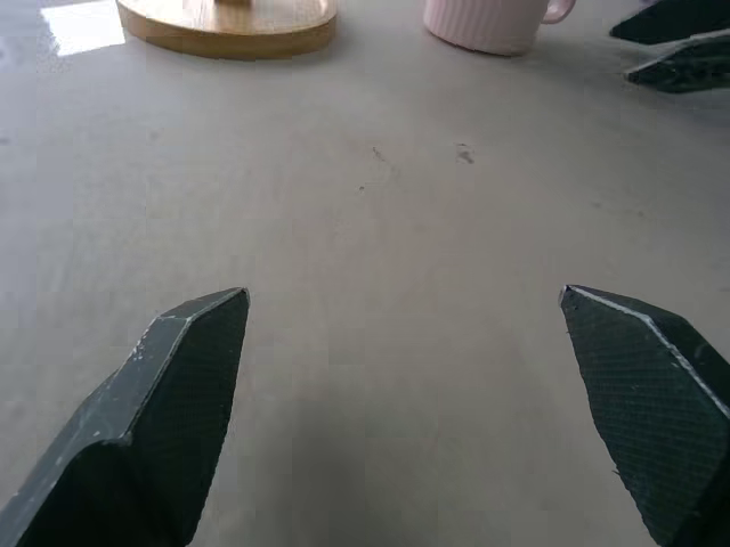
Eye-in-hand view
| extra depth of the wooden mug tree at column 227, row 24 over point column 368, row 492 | 13.8 centimetres |
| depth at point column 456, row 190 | 18.0 centimetres |
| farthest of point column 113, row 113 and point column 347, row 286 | point column 113, row 113 |
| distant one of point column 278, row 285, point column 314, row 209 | point column 314, row 209 |
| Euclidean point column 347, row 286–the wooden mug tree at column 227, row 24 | 18.1 centimetres |
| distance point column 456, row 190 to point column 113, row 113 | 14.5 centimetres |
